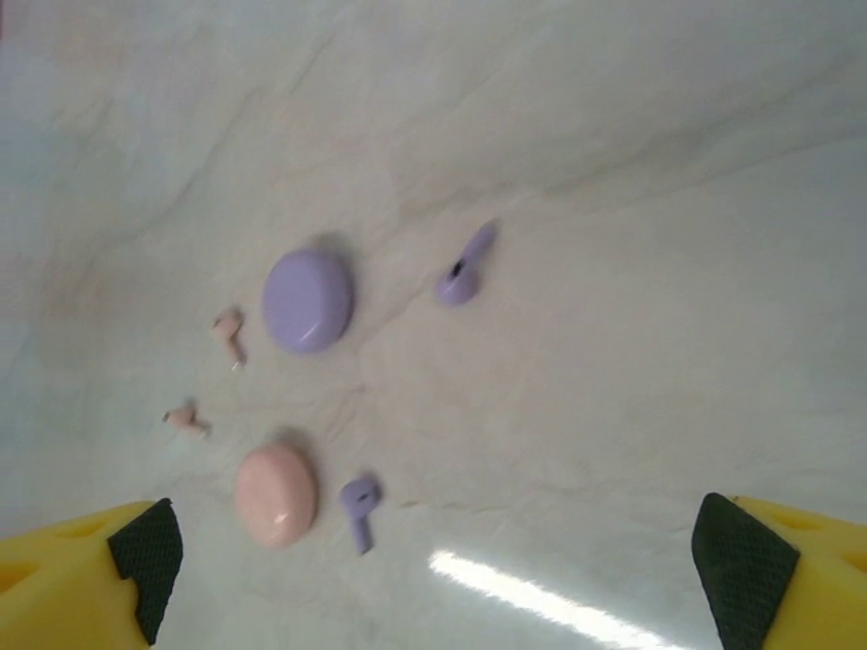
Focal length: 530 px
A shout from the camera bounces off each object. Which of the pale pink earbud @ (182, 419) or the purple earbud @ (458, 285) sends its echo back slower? the pale pink earbud
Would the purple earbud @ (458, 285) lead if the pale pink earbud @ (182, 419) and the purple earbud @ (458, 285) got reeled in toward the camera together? yes
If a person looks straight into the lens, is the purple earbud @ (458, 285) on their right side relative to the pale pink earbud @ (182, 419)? no
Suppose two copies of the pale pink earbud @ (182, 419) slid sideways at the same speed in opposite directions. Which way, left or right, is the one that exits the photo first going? left
